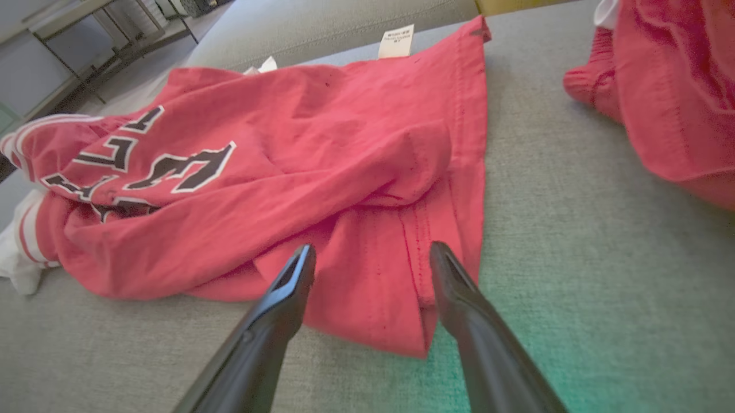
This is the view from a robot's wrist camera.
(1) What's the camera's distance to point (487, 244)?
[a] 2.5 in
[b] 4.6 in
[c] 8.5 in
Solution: [b]
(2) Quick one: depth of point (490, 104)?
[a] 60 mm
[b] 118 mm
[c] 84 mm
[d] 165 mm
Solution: [d]
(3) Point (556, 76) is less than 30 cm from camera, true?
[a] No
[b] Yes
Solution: [b]
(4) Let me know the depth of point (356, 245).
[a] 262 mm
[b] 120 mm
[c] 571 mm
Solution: [b]
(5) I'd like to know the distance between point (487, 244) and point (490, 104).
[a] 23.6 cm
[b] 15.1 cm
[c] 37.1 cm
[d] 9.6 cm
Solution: [d]
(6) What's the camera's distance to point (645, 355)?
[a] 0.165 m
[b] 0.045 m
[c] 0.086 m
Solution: [c]
